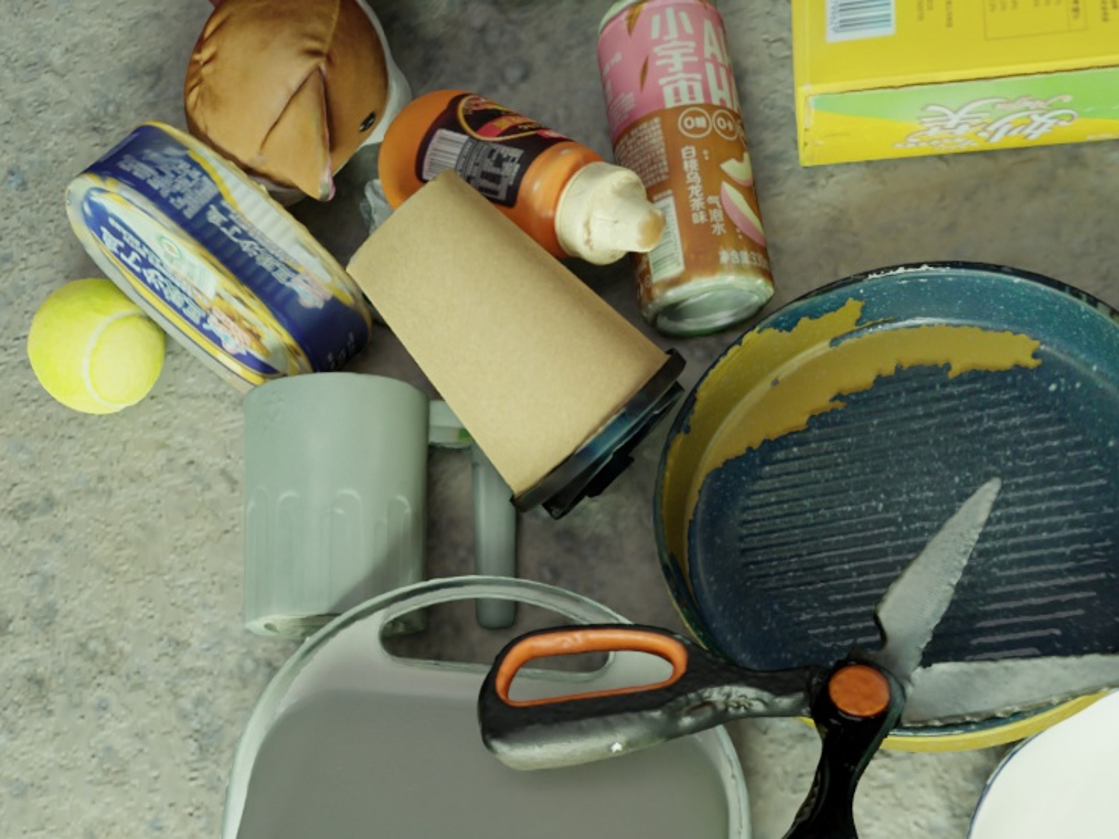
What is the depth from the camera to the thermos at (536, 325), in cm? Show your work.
Edges: (361, 245), (629, 464)
True span parallel to the image plane: about 14.4 cm
Span in pixels = sqrt((629 - 361)^2 + (464 - 245)^2) = 346 px
Focal length: about 1400 px
Depth = focal length * true span / span in pixels = 1400 * 14.4 / 346 = 58.3 cm
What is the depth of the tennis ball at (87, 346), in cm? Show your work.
Edges: (26, 346), (166, 346)
True span parallel to the image plane: about 6.8 cm
Span in pixels = 166 - 26 = 140 px
Depth = focal length * true span / span in pixels = 1400 * 6.8 / 140 = 68.0 cm
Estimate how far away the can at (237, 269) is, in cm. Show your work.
Edges: (104, 153), (338, 368)
True span parallel to the image plane: about 14.6 cm
Span in pixels = sqrt((338 - 104)^2 + (368 - 153)^2) = 318 px
Depth = focal length * true span / span in pixels = 1400 * 14.6 / 318 = 64.3 cm
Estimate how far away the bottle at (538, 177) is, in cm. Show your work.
Edges: (383, 139), (664, 220)
True span parallel to the image plane: about 12.8 cm
Span in pixels = sqrt((664 - 383)^2 + (220 - 139)^2) = 292 px
Depth = focal length * true span / span in pixels = 1400 * 12.8 / 292 = 61.4 cm
